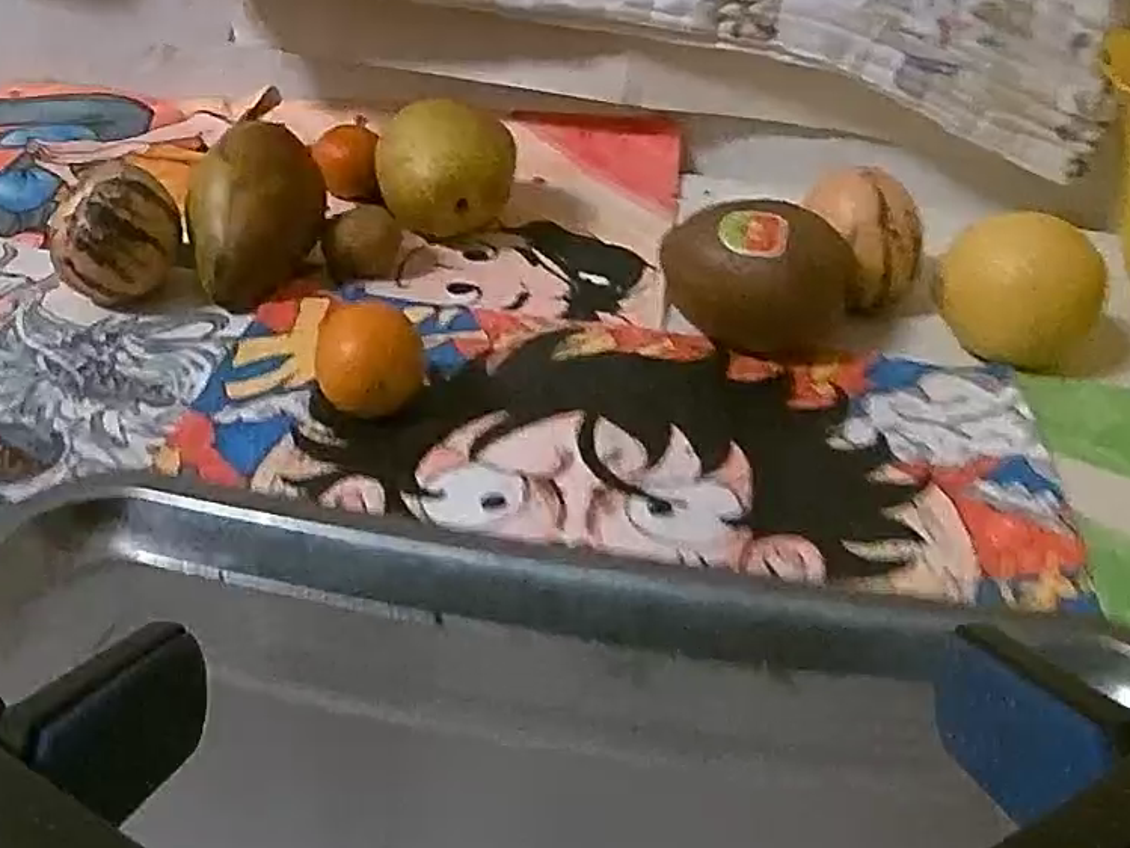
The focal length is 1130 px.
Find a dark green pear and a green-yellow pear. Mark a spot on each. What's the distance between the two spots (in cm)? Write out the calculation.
Dark green pear: at (251, 210), depth ~ 37.7 cm
Green-yellow pear: at (447, 169), depth ~ 41.7 cm
Gap in the image plane ~ 6.7 cm
Depth gap = 41.7 - 37.7 = 4.0 cm
Straight-line distance = sqrt(gap in the image plane**2 + depth gap**2) = sqrt(6.7**2 + 4.0**2) = 7.8 cm
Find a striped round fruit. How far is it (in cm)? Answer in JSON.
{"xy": [115, 231], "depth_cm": 35.7}
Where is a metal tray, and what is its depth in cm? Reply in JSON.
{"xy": [406, 557], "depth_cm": 26.7}
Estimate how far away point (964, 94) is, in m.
0.448
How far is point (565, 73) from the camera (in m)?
0.490
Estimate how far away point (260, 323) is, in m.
0.373
